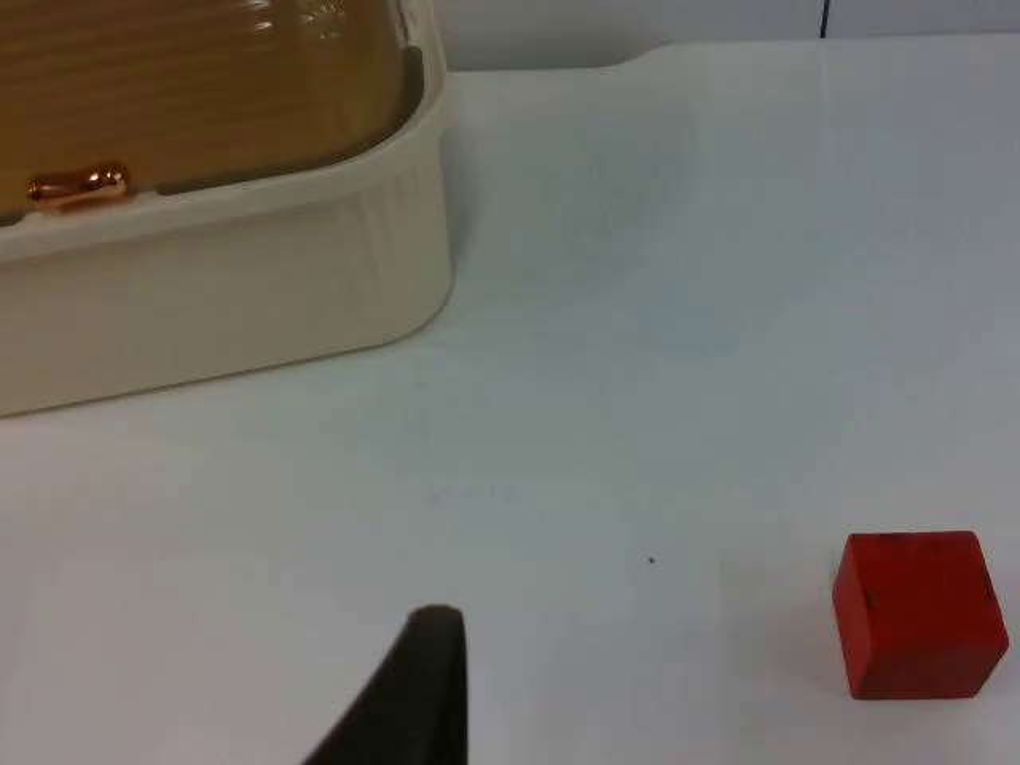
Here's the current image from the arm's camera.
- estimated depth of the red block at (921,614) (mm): 367
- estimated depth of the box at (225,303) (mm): 500
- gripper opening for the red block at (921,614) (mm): 65
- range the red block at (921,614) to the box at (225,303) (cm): 35.4
